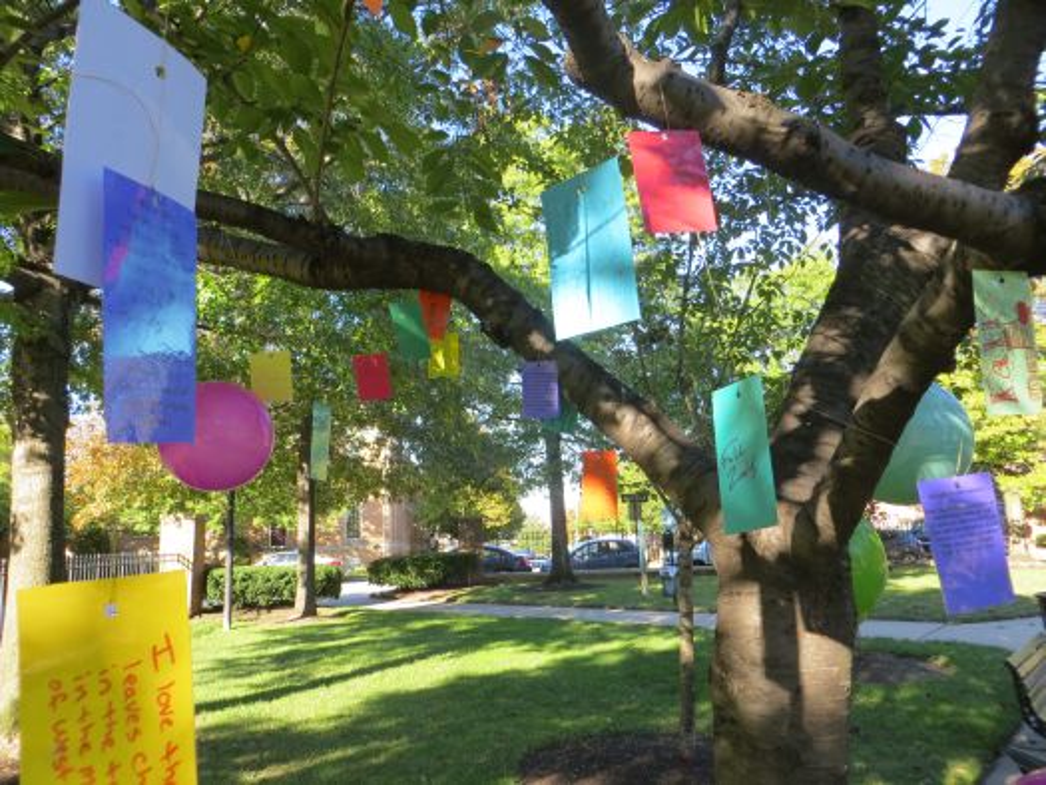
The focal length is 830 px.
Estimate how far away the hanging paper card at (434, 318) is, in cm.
344.5
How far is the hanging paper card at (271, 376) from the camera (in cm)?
364.6
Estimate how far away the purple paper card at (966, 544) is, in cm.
228.1
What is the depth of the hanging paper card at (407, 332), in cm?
372.3
